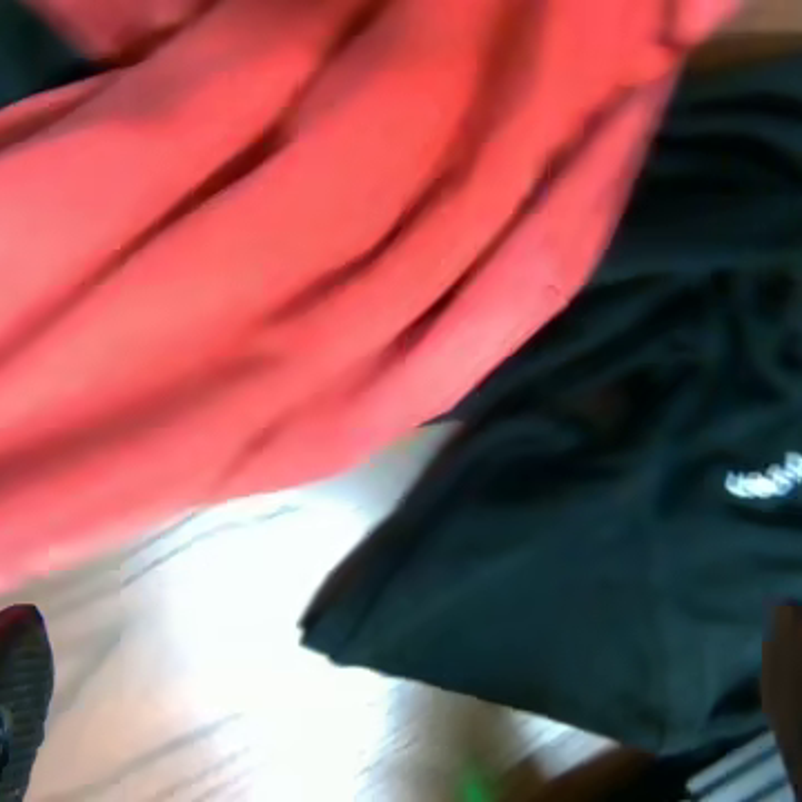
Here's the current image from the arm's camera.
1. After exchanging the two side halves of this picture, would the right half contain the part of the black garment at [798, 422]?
No
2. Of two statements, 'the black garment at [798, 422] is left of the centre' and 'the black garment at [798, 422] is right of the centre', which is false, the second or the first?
The first
